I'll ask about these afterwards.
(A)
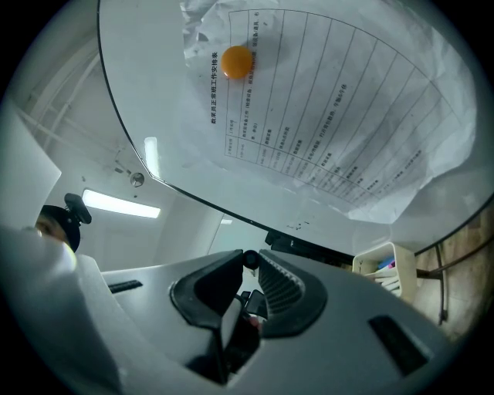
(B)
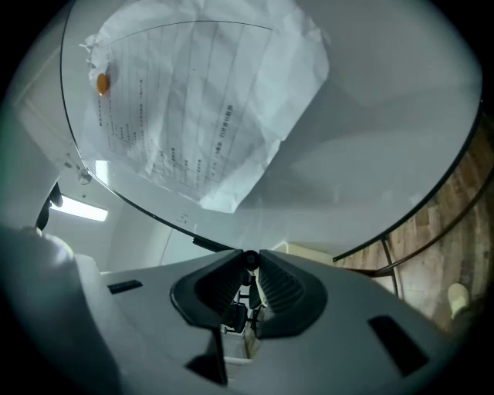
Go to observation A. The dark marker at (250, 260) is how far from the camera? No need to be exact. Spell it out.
ten centimetres
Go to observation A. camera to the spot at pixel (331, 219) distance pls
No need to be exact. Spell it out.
sixteen centimetres
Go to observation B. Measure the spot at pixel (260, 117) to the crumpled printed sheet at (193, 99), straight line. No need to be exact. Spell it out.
five centimetres
